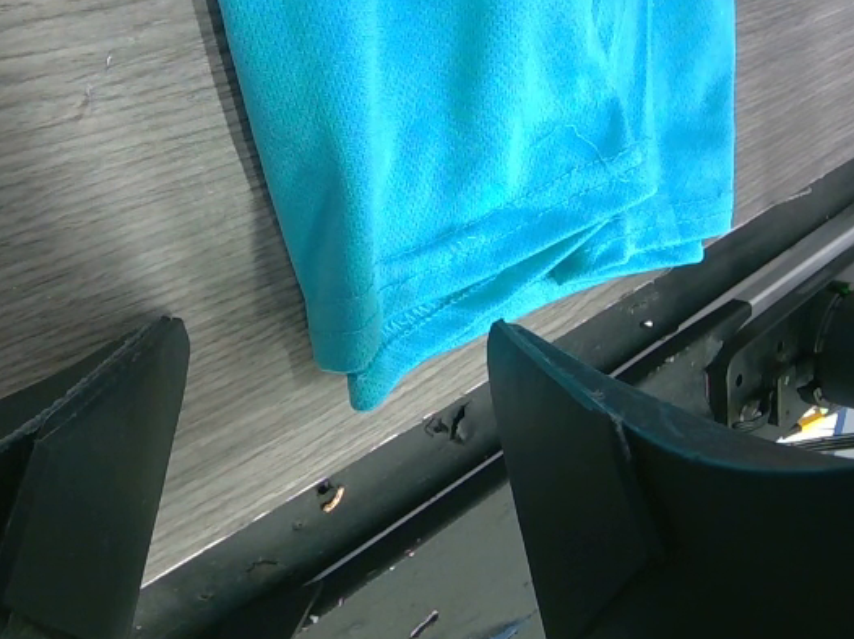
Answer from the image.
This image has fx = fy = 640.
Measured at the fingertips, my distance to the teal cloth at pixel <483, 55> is 88 mm.
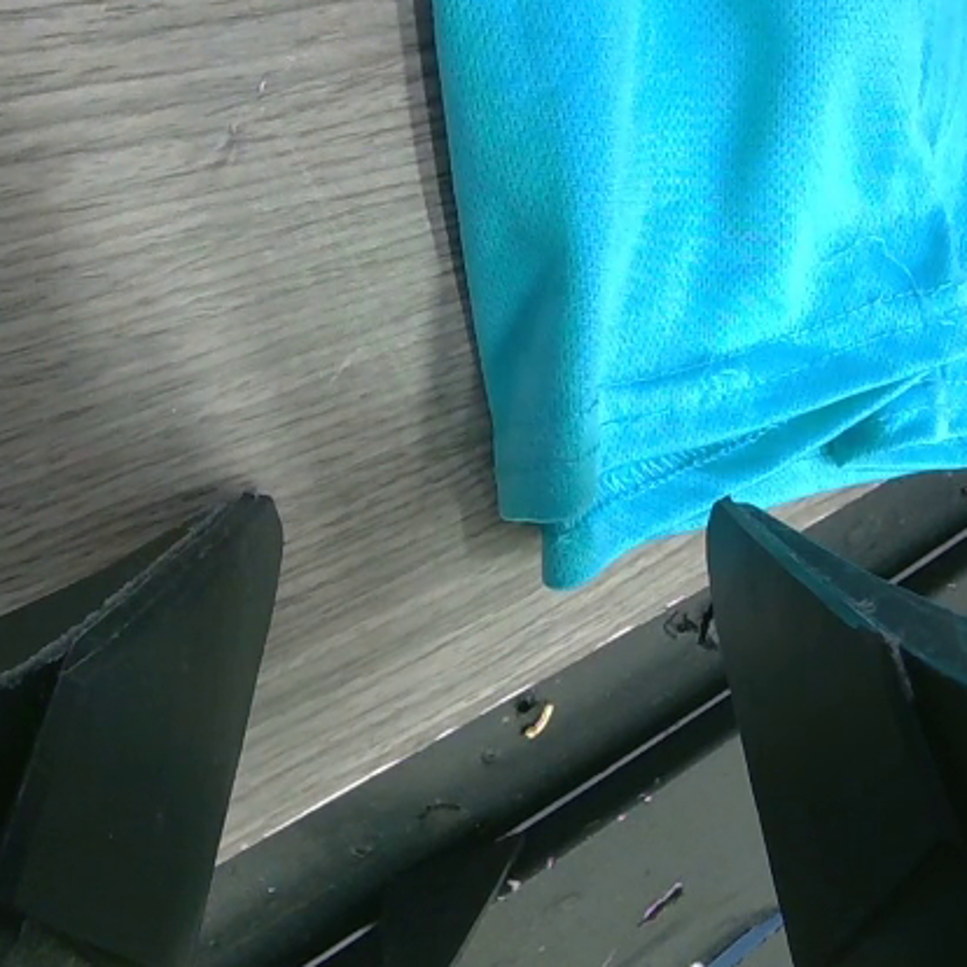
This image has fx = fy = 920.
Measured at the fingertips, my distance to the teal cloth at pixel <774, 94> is 103 mm.
